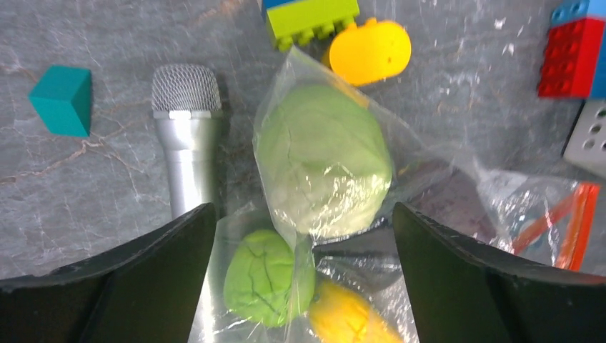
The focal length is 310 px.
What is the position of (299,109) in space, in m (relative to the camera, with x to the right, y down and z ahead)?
(-0.005, -0.035, 0.173)

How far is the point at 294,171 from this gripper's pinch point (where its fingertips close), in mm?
25

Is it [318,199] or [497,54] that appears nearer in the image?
[318,199]

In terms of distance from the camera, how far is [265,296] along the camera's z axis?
196mm

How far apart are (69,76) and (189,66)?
0.092 metres

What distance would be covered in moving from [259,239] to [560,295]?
174 millimetres

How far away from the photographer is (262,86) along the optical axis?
24.5 centimetres

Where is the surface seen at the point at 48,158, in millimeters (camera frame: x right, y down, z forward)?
(-192, -11, 226)

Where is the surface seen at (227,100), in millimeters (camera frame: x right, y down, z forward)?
(-63, -57, 242)

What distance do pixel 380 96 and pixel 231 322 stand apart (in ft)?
0.736

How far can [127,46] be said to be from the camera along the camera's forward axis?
225 mm

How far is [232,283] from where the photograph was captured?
0.668ft

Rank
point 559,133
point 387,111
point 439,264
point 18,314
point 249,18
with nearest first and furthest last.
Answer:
point 18,314 < point 439,264 < point 249,18 < point 387,111 < point 559,133

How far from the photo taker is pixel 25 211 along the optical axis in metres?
0.228

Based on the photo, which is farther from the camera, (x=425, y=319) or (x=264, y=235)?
(x=264, y=235)

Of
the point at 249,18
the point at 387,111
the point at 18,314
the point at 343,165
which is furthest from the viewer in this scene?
the point at 387,111

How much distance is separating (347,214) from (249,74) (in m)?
0.140

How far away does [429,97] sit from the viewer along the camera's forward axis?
10.62 inches

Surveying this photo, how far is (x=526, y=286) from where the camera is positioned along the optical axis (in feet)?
0.199

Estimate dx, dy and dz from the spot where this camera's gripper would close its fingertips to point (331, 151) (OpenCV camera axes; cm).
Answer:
(1.4, -3.0, 1.6)

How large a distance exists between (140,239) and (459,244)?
0.102 meters

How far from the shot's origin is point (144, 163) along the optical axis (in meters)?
0.238

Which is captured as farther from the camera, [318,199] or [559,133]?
[559,133]

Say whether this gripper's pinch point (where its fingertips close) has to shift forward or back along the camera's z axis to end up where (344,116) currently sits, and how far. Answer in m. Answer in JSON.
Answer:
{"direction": "forward", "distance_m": 0.024}

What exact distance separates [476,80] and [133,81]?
28.6 centimetres

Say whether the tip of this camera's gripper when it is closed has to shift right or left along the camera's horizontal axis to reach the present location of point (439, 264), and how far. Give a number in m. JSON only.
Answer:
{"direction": "right", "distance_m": 0.045}

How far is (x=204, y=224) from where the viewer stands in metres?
0.133
